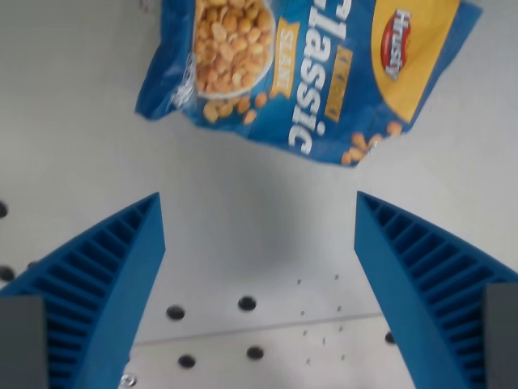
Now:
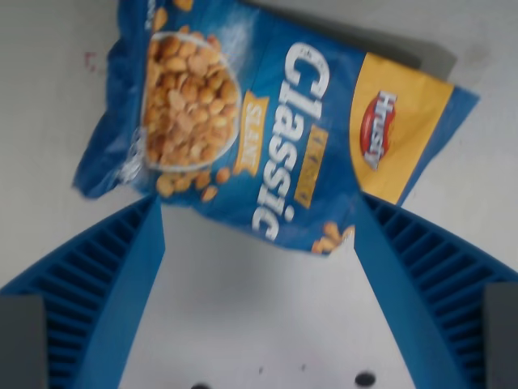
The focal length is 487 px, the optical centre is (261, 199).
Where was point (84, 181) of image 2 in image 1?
[146, 104]
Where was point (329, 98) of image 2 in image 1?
[352, 19]
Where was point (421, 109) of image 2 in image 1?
[433, 22]
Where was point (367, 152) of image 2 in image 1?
[387, 66]
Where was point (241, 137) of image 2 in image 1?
[276, 62]
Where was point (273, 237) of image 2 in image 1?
[307, 152]
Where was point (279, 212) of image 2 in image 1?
[312, 128]
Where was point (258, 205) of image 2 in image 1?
[293, 123]
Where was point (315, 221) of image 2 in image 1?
[343, 133]
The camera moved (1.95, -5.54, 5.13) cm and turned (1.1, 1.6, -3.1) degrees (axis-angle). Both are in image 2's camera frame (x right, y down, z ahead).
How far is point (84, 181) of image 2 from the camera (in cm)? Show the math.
Same point in image 1: (146, 104)
Lens distortion: small
With the camera's turn undone = (146, 104) rotated by (-1.1, -1.6, 3.1) degrees = (137, 107)
Parallax in y = 107 - 181 = -74 px
Pixels from centre = 107 - 199 = -92 px
Depth = (focal length * move down - pixels from centre * move ahead) / parallax = (487 * (-5.54) - (-92) * 5.13) / (-74) = (-2697.98 - (-471.96)) / (-74) = -2226.02 / (-74) = 30.1 cm
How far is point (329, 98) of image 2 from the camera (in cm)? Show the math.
Same point in image 1: (352, 19)
Lens distortion: small
With the camera's turn undone = (352, 19) rotated by (-1.1, -1.6, 3.1) degrees = (347, 35)
Parallax in y = 35 - 98 = -63 px
Pixels from centre = 35 - 199 = -164 px
Depth = (focal length * move down - pixels from centre * move ahead) / parallax = (487 * (-5.54) - (-164) * 5.13) / (-63) = (-2697.98 - (-841.32)) / (-63) = -1856.66 / (-63) = 29.5 cm
